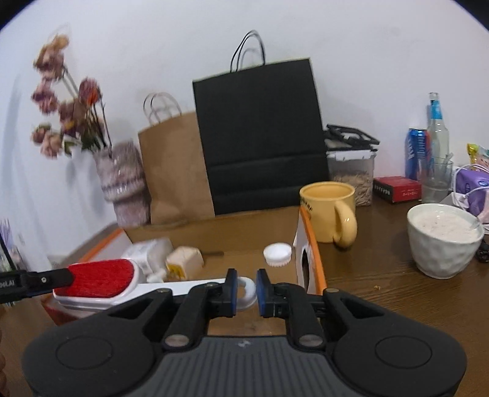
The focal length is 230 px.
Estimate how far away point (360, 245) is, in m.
0.33
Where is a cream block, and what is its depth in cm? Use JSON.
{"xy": [185, 260], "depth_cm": 32.0}
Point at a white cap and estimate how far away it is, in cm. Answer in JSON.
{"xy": [277, 252], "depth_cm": 32.6}
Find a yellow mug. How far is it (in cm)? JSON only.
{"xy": [327, 211], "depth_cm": 33.2}
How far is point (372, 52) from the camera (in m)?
0.38
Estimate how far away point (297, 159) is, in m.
0.43
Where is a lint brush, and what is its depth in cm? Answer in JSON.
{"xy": [101, 276], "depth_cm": 17.6}
